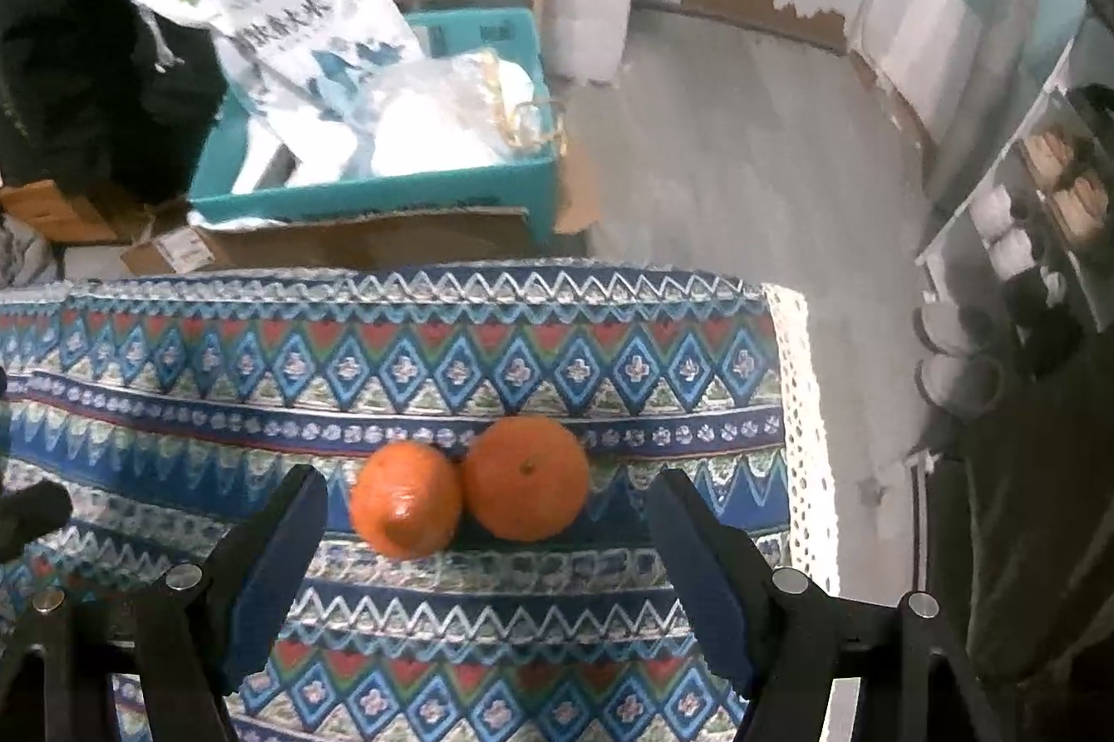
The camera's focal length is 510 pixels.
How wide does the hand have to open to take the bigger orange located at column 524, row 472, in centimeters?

Roughly 6.4cm.

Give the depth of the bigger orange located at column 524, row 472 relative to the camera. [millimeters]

Roughly 243mm.

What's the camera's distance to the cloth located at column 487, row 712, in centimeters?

Roughly 23.3cm.

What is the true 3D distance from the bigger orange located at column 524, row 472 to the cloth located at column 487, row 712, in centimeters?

Roughly 14.5cm.

